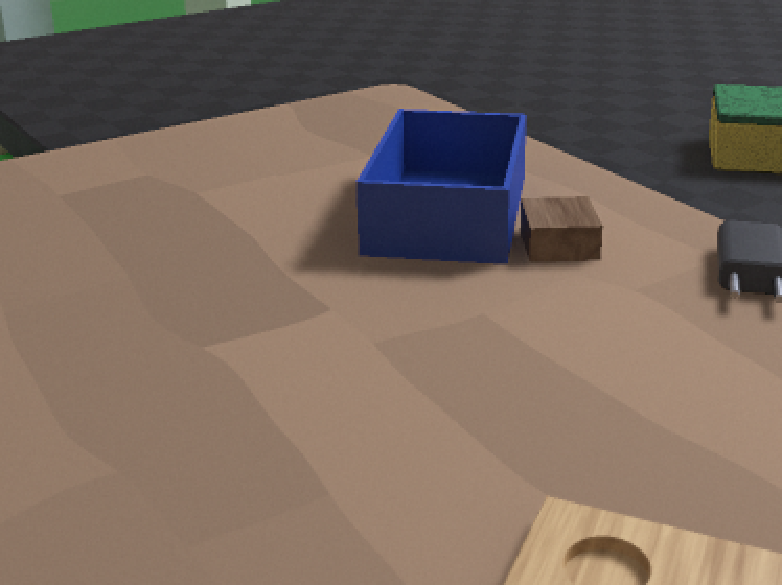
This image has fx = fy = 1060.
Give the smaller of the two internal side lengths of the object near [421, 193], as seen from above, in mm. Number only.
66
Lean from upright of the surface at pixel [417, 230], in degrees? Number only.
0
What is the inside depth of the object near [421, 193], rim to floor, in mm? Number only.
36
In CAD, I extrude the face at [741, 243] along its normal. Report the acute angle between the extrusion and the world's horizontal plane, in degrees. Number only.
89
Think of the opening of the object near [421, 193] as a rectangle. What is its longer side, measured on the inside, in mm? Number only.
105
